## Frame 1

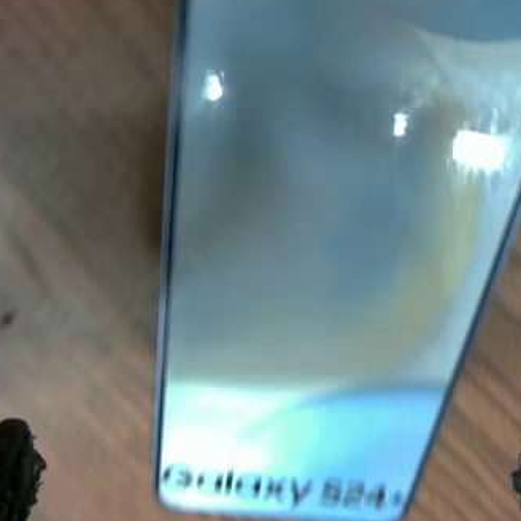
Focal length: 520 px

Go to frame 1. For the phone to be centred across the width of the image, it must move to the left.
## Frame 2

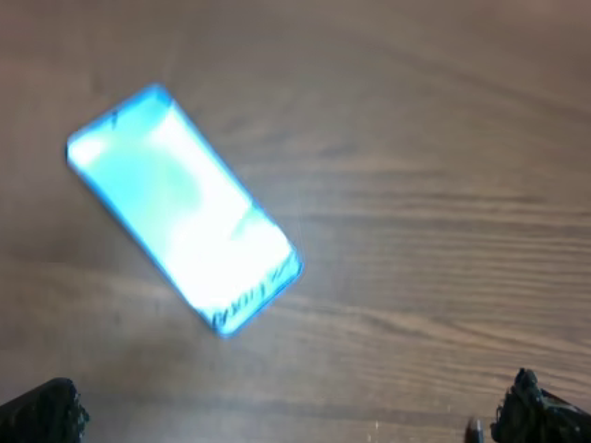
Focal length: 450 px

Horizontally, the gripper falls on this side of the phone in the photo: right
